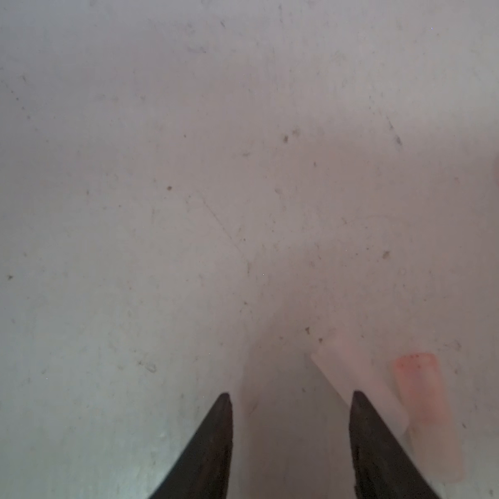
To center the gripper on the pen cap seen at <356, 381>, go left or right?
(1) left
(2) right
(2) right
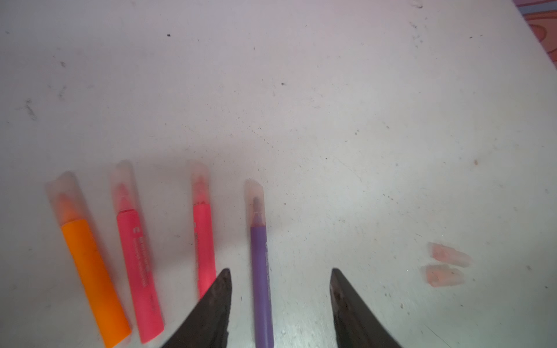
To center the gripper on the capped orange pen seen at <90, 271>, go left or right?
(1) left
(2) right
(1) left
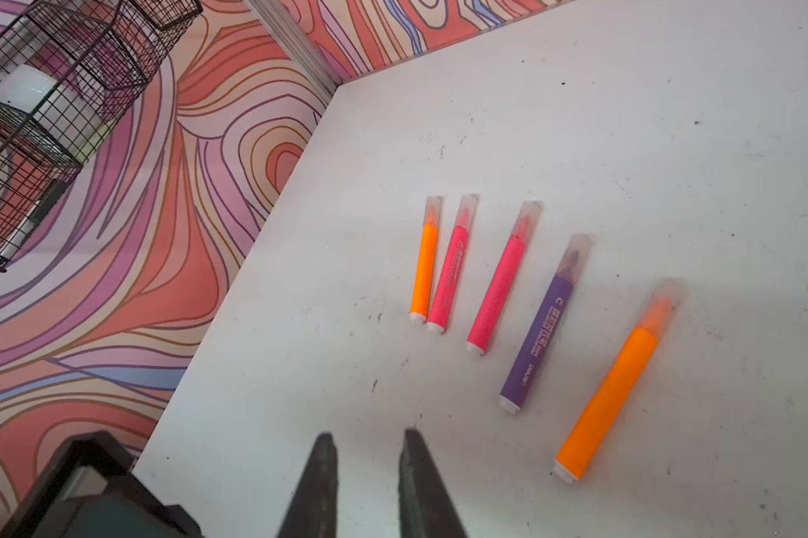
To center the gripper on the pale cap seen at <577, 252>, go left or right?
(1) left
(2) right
(2) right
